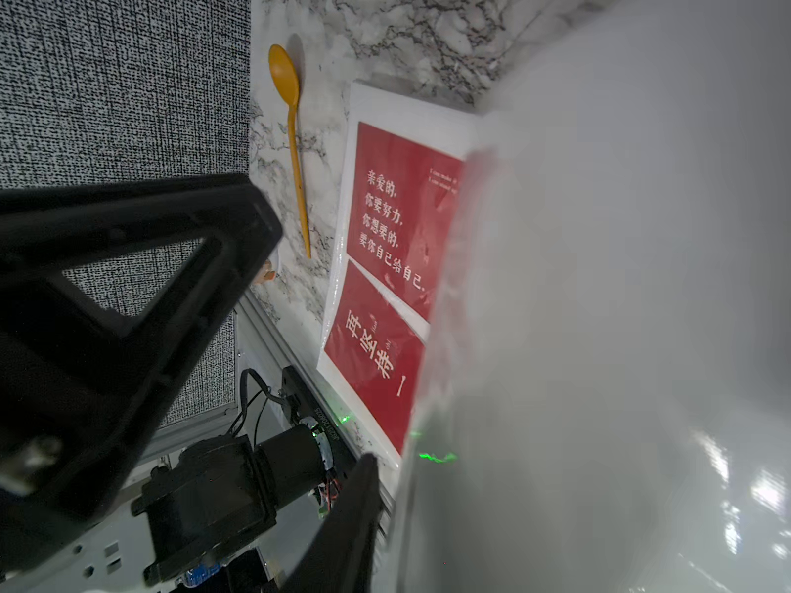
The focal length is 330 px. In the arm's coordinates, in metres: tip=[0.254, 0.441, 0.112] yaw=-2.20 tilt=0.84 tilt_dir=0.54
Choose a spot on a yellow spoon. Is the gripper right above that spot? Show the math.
Yellow spoon: pixel (290, 129)
Going straight down, the gripper lands at: (560, 380)
Offset right in the picture ≈ -0.265 m
Offset up in the picture ≈ 0.148 m
Picture right, in the arm's axes = (cos(yaw), sin(yaw)) = (cos(-2.20), sin(-2.20)) = (-0.589, -0.808)
Picture up, in the arm's axes = (-sin(yaw), cos(yaw)) = (0.808, -0.589)
Move = offset right × picture right + offset up × picture up = -0.265 × (-0.589, -0.808) + 0.148 × (0.808, -0.589) = (0.276, 0.127) m
Goal = tip + move = (0.254, 0.441) + (0.276, 0.127) = (0.530, 0.568) m
Length of the move = √(0.276² + 0.127²) = 0.304 m
Lined up (within 0.02 m)? 0.304 ≥ 0.02, so no
